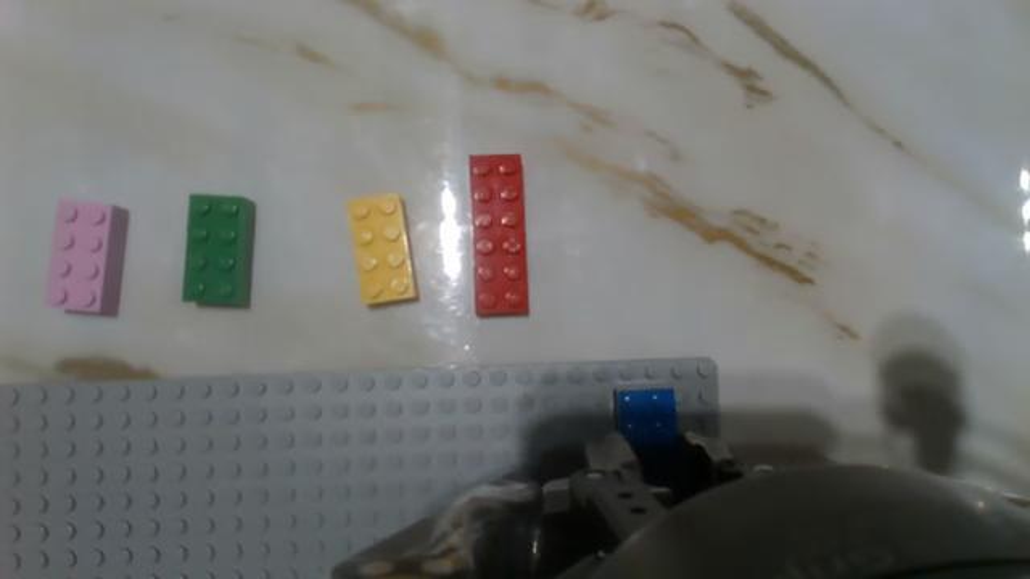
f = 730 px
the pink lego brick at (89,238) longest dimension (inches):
1.3
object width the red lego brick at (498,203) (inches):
0.6
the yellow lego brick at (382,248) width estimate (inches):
0.6
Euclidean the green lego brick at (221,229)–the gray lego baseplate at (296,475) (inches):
3.0
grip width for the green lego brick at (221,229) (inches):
0.7
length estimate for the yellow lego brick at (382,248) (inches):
1.3
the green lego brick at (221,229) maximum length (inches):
1.3
